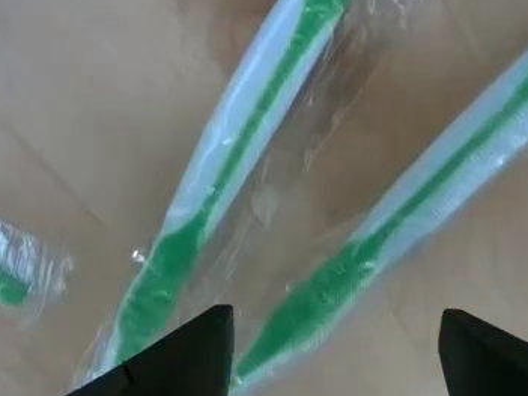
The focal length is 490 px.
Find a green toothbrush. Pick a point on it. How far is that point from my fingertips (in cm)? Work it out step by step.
Where the fingertips would meet: at (335, 328), depth ≈ 11.0 cm
Green toothbrush: at (524, 100), depth ≈ 9.9 cm
Ahead = object depth − fingertip depth = 9.9 − 11.0 = -1.1 cm
Right of the fingertips ≈ 3.8 cm
Down from the fingertips ≈ -4.8 cm
Straight-line distance = √(ahead² + right² + down²) = √((-1.1)² + 3.8² + (-4.8)²) = 6.2 cm
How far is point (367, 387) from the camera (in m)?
0.140
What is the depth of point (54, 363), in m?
0.138
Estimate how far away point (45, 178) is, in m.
0.117
